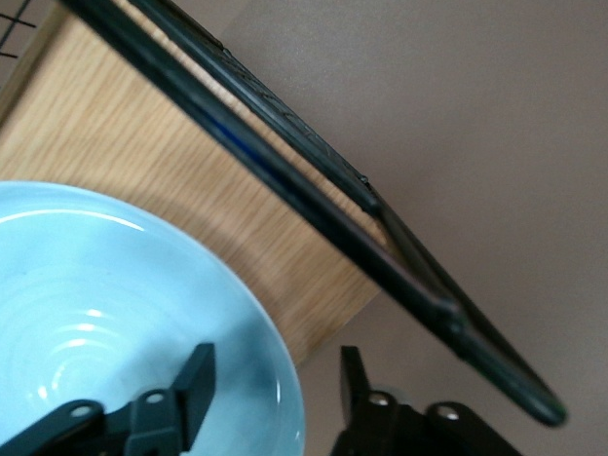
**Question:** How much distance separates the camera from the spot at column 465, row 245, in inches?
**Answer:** 12.0

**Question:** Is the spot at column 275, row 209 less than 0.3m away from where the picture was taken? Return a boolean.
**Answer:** True

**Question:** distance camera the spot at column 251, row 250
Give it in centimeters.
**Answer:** 14.1

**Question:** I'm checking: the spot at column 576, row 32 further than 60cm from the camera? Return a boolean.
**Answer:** False

